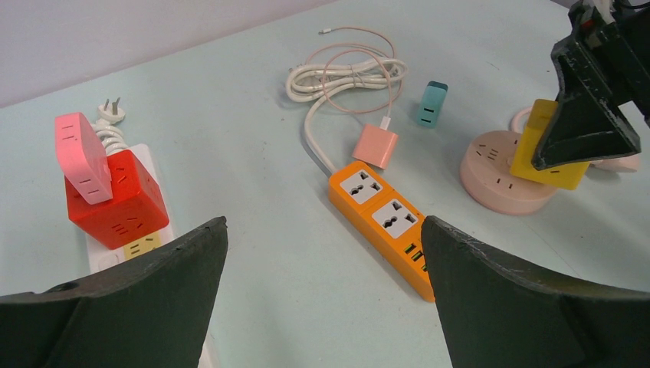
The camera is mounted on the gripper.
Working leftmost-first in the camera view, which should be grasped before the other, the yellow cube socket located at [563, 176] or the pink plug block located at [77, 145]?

The pink plug block

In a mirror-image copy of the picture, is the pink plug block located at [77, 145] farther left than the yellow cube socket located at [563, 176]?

No

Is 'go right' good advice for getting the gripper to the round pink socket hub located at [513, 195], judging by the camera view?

Yes

